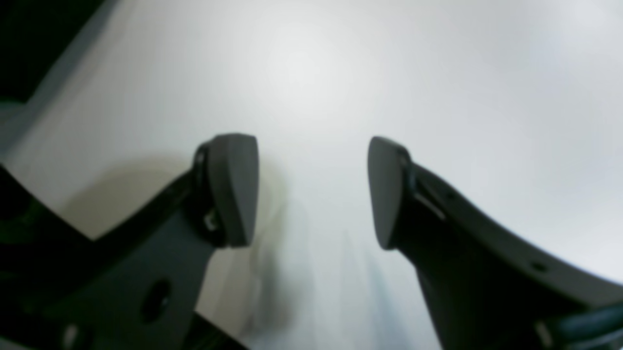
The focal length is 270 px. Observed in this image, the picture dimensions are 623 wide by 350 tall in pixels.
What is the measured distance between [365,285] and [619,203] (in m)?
0.16

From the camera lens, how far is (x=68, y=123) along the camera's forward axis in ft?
0.54

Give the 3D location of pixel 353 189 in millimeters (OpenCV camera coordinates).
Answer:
(24, 8, 156)

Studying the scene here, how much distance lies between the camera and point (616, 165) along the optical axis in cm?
16.3

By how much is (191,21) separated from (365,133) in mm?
146

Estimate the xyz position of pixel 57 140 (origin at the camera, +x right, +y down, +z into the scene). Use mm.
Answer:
(-158, -22, 163)

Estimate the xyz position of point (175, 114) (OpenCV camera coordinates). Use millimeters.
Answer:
(-86, -38, 167)

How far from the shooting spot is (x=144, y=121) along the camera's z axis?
16.6 cm

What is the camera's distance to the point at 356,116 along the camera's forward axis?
0.17 metres

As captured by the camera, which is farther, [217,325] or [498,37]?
[498,37]

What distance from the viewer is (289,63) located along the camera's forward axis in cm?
17.9

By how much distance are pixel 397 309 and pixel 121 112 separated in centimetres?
20.0

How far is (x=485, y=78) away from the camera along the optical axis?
0.18 metres

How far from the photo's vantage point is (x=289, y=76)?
0.18 m

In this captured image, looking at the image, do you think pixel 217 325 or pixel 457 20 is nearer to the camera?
pixel 217 325

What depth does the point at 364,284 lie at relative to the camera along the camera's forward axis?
142mm

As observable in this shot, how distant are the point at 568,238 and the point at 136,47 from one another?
0.29m

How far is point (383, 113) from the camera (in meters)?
0.17

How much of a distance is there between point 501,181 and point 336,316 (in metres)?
0.12

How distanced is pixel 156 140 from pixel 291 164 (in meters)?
0.08
